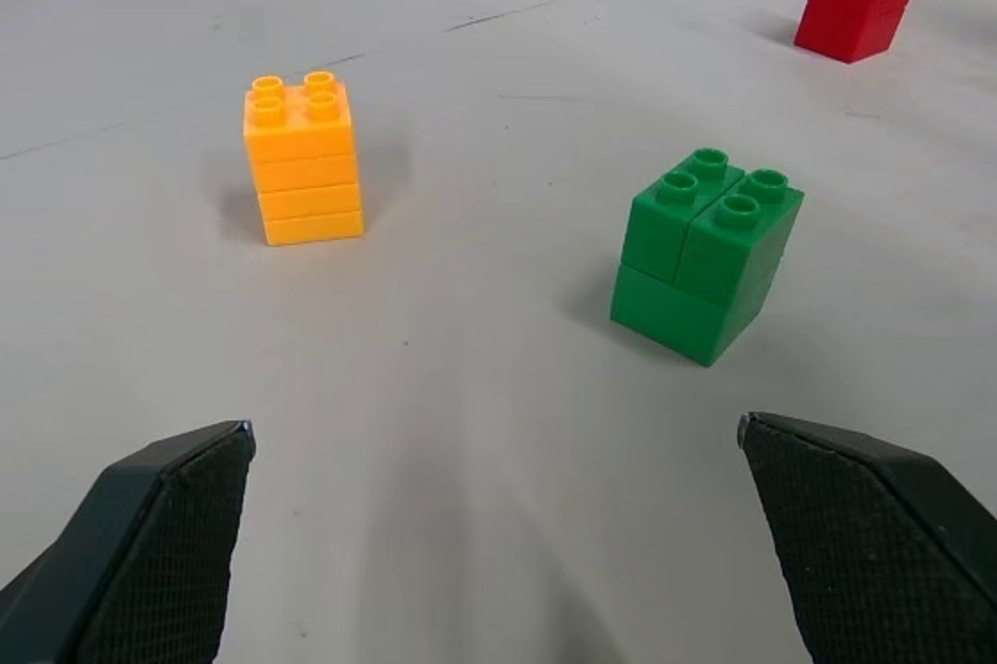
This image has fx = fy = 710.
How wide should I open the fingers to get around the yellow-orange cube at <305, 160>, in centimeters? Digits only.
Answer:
3.3
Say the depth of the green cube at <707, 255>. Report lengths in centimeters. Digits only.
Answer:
17.0
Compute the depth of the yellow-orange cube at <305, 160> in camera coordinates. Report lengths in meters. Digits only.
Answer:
0.215
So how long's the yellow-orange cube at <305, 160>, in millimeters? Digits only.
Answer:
50
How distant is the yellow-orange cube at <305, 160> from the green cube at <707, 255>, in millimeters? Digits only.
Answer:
121
